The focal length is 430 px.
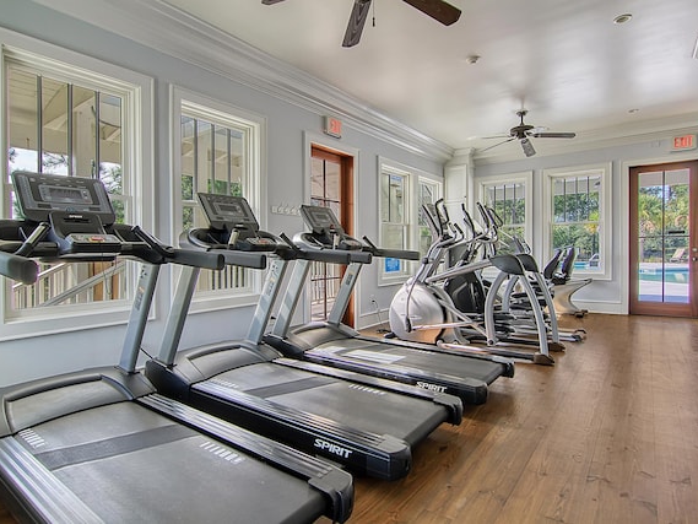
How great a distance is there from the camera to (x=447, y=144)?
24.0ft

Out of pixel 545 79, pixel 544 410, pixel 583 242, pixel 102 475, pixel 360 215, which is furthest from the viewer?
pixel 583 242

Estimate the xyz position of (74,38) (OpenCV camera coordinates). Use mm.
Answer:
(-1825, -1484, 2839)

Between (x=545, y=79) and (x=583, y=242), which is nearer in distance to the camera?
(x=545, y=79)

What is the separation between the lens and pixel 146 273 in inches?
97.7

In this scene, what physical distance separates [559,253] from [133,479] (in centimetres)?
543

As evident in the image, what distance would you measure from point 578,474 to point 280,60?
3977 millimetres

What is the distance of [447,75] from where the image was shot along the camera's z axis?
4489mm

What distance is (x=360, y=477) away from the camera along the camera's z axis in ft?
6.43

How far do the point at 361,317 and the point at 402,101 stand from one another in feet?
9.09

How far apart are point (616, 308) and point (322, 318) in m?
4.67

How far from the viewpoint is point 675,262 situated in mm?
6316

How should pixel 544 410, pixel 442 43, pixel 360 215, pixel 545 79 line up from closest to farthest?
1. pixel 544 410
2. pixel 442 43
3. pixel 545 79
4. pixel 360 215

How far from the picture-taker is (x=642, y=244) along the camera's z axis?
654cm

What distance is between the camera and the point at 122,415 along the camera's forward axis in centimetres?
211

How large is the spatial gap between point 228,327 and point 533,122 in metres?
5.08

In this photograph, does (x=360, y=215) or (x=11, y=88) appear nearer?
(x=11, y=88)

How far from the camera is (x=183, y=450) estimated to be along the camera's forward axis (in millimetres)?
1790

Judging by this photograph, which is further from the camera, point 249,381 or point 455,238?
point 455,238

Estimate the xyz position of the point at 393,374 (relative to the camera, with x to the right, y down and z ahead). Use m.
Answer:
(0.31, 0.79, 2.99)

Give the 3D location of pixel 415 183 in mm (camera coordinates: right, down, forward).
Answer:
(1059, -1257, 6841)

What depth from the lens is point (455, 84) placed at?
472cm

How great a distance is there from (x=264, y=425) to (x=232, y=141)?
285 centimetres
